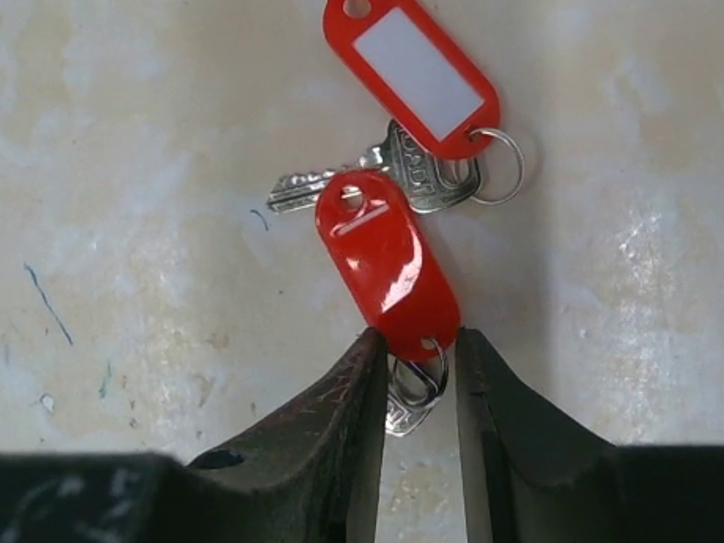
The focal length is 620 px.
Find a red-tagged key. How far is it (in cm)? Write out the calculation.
Pixel: (375, 25)
Opposite edges: (378, 97), (446, 35)
Apparent span = sqrt((446 - 378)^2 + (97 - 35)^2) = 92 px
Physical span ≈ 2.1 cm
Depth = focal length * physical span / apparent span = 620 * 2.1 / 92 = 14.2 cm
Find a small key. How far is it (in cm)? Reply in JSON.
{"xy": [432, 191], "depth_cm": 14.7}
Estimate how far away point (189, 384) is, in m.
0.164
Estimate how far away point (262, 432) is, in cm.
8.4
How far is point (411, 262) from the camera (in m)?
0.142
